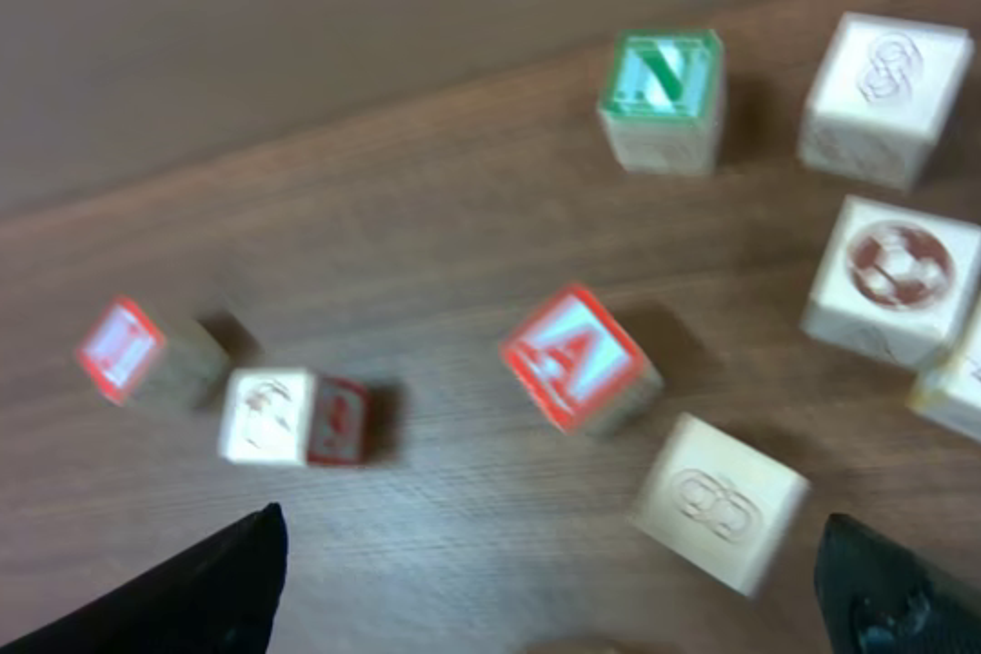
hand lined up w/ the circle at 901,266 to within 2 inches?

nope

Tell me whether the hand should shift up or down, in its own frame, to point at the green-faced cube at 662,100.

up

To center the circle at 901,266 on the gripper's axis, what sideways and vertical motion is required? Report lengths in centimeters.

8.4 to the right, then 2.6 up

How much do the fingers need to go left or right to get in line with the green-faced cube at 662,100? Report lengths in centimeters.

3.2 to the right

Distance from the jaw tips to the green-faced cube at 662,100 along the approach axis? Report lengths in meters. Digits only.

0.113

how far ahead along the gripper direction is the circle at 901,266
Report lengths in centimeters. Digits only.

6.2

